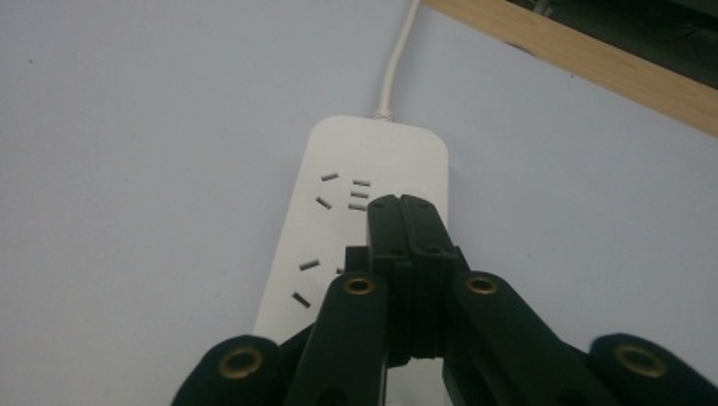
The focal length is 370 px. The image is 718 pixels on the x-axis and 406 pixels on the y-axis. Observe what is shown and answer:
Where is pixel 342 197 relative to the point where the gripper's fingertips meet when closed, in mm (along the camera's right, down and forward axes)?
(-15, -9, 44)

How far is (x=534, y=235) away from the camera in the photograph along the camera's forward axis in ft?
0.627

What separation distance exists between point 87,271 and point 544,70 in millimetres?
301

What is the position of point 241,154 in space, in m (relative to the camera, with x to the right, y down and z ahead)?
(-0.064, -0.026, 0.202)

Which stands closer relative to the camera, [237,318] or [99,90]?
[237,318]

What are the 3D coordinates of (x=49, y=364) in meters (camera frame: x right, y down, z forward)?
(-0.119, 0.063, 0.141)

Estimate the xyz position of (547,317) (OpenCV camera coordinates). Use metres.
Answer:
(0.088, 0.053, 0.169)

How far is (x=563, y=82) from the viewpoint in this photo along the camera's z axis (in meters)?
0.258

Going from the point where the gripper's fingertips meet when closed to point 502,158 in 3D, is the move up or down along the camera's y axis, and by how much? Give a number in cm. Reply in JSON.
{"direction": "up", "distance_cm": 3.3}

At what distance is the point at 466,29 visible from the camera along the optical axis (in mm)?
281

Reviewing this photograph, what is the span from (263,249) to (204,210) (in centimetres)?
3.7

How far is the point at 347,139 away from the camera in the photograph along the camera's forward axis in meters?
0.173

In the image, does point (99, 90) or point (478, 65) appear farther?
point (478, 65)

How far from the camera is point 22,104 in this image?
0.207 m

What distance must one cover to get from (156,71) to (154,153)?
2.63 inches

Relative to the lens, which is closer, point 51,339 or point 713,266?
point 51,339

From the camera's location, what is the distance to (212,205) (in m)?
0.184

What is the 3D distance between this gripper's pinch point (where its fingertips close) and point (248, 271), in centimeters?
8.5

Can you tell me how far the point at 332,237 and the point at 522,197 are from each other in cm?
11.8

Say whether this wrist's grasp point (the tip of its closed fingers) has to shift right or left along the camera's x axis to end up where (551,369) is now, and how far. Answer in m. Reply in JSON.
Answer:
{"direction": "right", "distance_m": 0.018}

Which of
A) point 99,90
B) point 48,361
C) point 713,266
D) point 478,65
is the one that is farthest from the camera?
point 478,65

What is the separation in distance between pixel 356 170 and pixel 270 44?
0.144 metres

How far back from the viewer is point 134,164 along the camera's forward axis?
0.192m

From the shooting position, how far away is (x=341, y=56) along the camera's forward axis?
0.253m

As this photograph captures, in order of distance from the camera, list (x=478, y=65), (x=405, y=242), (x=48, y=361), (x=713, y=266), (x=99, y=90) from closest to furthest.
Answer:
(x=405, y=242) → (x=48, y=361) → (x=713, y=266) → (x=99, y=90) → (x=478, y=65)

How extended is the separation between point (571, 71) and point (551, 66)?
3.9 cm

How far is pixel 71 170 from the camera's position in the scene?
18.7 cm
